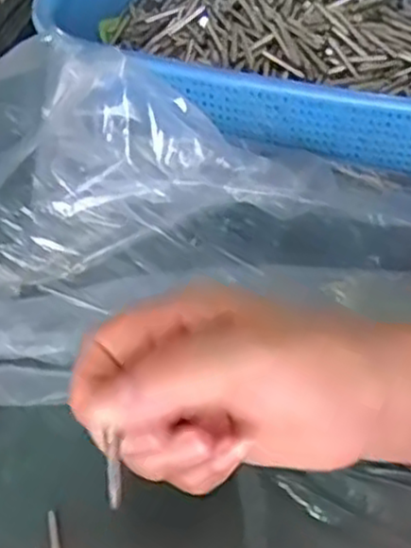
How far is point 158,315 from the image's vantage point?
27.7 cm

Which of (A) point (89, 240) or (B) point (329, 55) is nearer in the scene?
(A) point (89, 240)

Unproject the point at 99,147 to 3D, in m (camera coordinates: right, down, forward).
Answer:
(-0.053, -0.064, 0.373)

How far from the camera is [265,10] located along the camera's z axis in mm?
466

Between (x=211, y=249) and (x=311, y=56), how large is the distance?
6.10 inches

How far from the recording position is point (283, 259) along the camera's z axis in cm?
37.5

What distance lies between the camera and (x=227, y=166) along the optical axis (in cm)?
37.9

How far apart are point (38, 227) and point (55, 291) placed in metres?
0.04

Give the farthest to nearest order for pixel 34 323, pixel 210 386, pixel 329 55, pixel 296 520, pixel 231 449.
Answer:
pixel 329 55 → pixel 34 323 → pixel 296 520 → pixel 231 449 → pixel 210 386

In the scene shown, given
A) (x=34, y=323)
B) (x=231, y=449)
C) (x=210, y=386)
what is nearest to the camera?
(x=210, y=386)

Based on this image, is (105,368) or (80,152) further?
(80,152)

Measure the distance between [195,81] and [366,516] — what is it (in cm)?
24.1

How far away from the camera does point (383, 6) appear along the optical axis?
48.1cm

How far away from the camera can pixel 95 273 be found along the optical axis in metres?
0.37

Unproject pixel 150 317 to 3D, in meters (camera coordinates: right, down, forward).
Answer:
(-0.021, 0.017, 0.277)

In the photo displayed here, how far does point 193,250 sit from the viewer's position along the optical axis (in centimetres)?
37.7

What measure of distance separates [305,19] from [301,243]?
17.0 centimetres

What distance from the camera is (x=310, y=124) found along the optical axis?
16.63 inches

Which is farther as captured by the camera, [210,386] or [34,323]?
[34,323]

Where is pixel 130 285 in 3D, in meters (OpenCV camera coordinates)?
(-0.037, 0.006, 0.370)

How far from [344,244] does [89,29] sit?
253 mm

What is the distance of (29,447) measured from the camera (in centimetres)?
34.8

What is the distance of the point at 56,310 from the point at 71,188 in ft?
0.21
